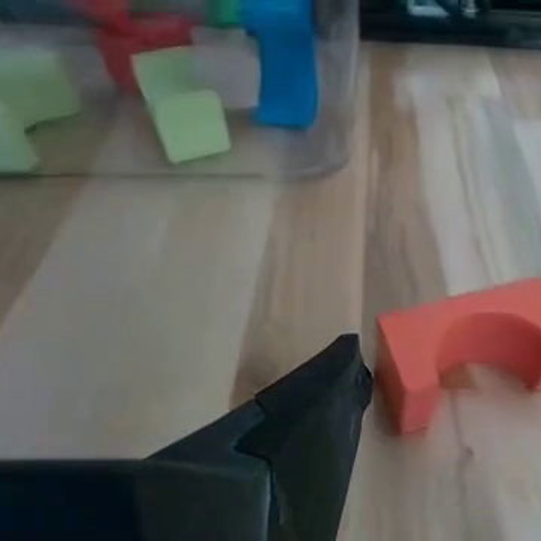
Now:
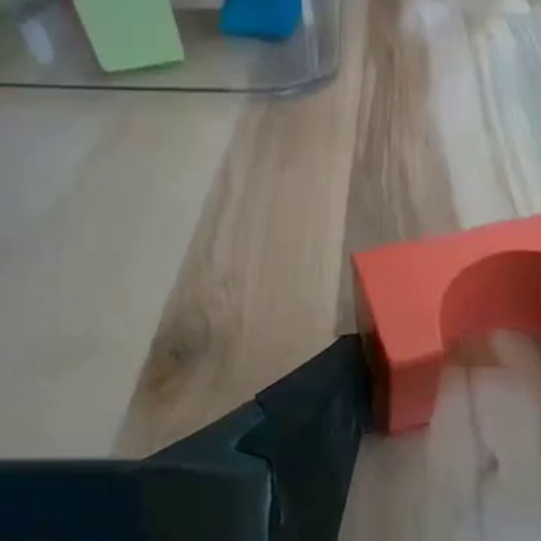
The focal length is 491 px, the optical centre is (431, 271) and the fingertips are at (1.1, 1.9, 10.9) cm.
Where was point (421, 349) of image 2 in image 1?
[425, 381]
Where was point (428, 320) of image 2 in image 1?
[429, 362]
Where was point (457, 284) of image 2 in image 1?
[447, 336]
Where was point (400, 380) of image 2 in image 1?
[410, 401]
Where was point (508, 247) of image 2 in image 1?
[480, 310]
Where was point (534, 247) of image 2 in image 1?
[497, 310]
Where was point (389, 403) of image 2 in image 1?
[402, 415]
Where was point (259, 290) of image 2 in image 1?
[306, 339]
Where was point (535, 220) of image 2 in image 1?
[498, 290]
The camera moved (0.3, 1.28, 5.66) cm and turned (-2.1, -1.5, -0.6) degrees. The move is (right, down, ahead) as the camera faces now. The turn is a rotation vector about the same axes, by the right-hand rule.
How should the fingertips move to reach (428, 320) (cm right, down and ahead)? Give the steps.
Match in image 1: (429, 362)
Lens distortion: small
Corrected for the turn = (429, 362) rotated by (2.1, 1.5, 0.6) degrees = (441, 344)
Shift in y = 344 - 320 = 24 px
Pixels from centre = 344 - 271 = 73 px
Depth = (focal length · move down - pixels from centre · move ahead) / shift = (491 · 1.28 - 73 · 5.66) / 24 = (628.48 - 413.18) / 24 = 215.3 / 24 = 9.0 cm
Right of the camera = (x - centre x) · depth / focal length = (428 - 431) · 9.0 / 491 = -0.1 cm
Down from the camera = (y - centre y) · depth / focal length = (320 - 271) · 9.0 / 491 = 0.9 cm
From the fingertips = (right, down, depth) - fingertips = (-0.1, 0.9, 9.0) - (1.1, 1.9, 10.9) = (-1.2, -1.0, -1.9) cm
Would the fingertips close on that exact spot? maybe
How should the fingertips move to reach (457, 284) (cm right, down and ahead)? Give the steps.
Match in image 1: (447, 336)
Lens distortion: small
Corrected for the turn = (447, 336) rotated by (2.1, 1.5, 0.6) degrees = (459, 318)
Shift in y = 318 - 284 = 34 px
Pixels from centre = 318 - 271 = 47 px
Depth = (focal length · move down - pixels from centre · move ahead) / shift = (491 · 1.28 - 47 · 5.66) / 34 = (628.48 - 266.02) / 34 = 362.46 / 34 = 10.7 cm
Right of the camera = (x - centre x) · depth / focal length = (457 - 431) · 10.7 / 491 = 0.6 cm
Down from the camera = (y - centre y) · depth / focal length = (284 - 271) · 10.7 / 491 = 0.3 cm
From the fingertips = (right, down, depth) - fingertips = (0.6, 0.3, 10.7) - (1.1, 1.9, 10.9) = (-0.5, -1.6, -0.2) cm
Would the fingertips close on that exact spot? maybe
